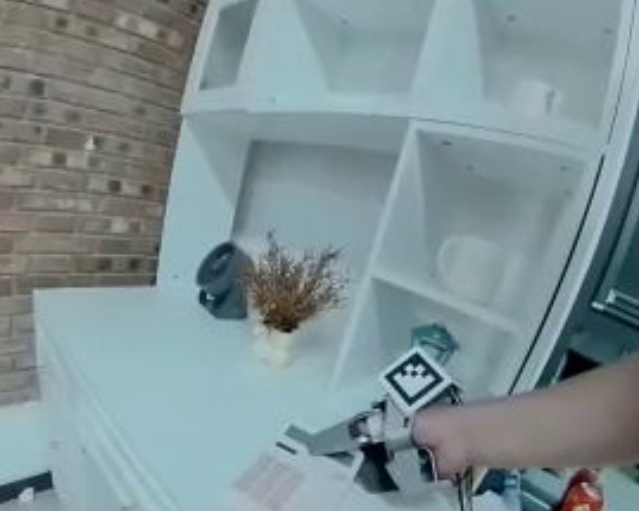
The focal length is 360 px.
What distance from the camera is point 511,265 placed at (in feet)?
2.32

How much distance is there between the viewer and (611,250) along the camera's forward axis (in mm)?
843

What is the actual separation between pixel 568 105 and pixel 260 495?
88.3 centimetres

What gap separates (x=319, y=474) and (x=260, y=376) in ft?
0.99

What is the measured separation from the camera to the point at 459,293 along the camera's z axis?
56.1cm

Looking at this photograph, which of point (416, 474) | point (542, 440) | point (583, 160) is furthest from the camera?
point (583, 160)

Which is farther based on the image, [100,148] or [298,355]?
[100,148]

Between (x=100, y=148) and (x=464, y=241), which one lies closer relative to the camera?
(x=464, y=241)

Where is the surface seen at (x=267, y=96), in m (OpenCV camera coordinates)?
(-0.119, -0.382, 0.865)

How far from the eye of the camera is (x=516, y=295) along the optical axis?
699 mm

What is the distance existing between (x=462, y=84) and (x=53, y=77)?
38.27 inches

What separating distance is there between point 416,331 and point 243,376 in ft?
1.08

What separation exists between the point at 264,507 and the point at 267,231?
928 mm

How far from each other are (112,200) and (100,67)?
38.7 cm

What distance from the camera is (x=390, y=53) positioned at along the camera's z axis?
0.91 meters

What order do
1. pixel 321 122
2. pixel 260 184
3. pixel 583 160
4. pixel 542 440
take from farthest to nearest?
1. pixel 260 184
2. pixel 321 122
3. pixel 583 160
4. pixel 542 440

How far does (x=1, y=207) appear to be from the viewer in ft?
2.58

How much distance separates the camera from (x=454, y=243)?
57.3 centimetres

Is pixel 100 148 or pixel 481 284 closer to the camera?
pixel 481 284

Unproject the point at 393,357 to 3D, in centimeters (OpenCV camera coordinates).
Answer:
(15.6, 20.7, 71.6)

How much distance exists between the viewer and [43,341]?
70.5cm

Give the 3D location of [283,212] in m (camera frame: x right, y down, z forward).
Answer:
(-0.108, -0.133, 1.134)

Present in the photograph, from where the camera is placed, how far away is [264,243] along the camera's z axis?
117.2 cm
